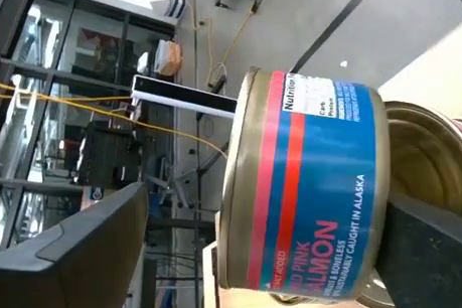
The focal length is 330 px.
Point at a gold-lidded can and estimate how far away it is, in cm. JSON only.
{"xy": [308, 175], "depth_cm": 8.4}
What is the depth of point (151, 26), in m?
4.811
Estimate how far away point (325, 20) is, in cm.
193.5
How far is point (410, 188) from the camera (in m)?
0.117
